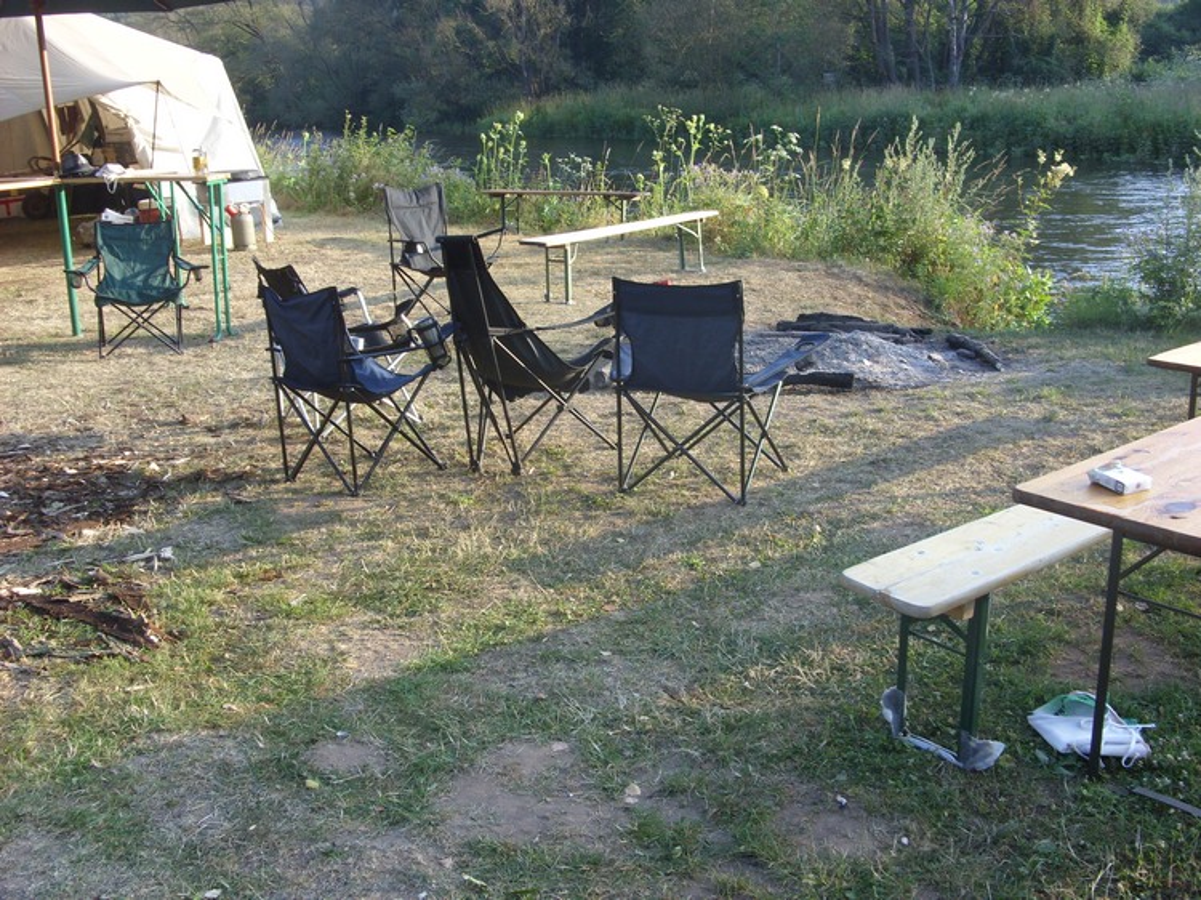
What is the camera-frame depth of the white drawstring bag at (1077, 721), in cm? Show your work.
Edge pixels: (1027, 722), (1148, 744)
True size across the view: about 33.2 cm
Size in pixels = sqrt((1148 - 1027)^2 + (744 - 722)^2) = 123 px
Focal length: about 1320 px
Depth = focal length * true size / size in pixels = 1320 * 33.2 / 123 = 356.3 cm
